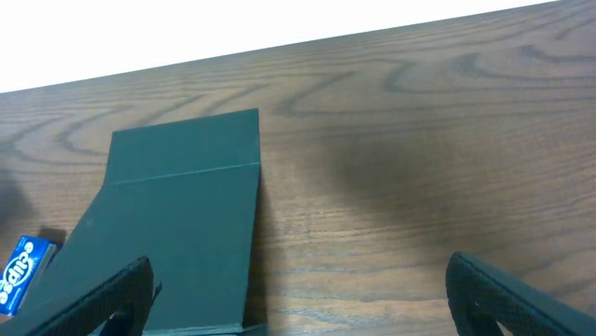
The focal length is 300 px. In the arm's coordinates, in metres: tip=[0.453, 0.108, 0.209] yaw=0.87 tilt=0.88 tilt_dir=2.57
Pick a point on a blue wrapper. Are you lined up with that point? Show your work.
Blue wrapper: at (33, 250)
Where the gripper would land if it went straight down: (331, 298)
Gap right in the picture: about -0.320 m
Gap up in the picture: about 0.045 m
Picture right, in the arm's axes = (cos(yaw), sin(yaw)) = (cos(0.87), sin(0.87)) = (0.645, 0.764)
Picture up, in the arm's axes = (-sin(yaw), cos(yaw)) = (-0.764, 0.645)
Move = gap right * picture right + gap up * picture up = -0.320 * (0.645, 0.764) + 0.045 * (-0.764, 0.645) = (-0.241, -0.215) m
Goal = tip + move = (0.453, 0.108) + (-0.241, -0.215) = (0.212, -0.107) m
Distance to move = sqrt((-0.241)^2 + (-0.215)^2) = 0.323 m
Lined up (within 0.02 m)? 0.323 >= 0.02, so no
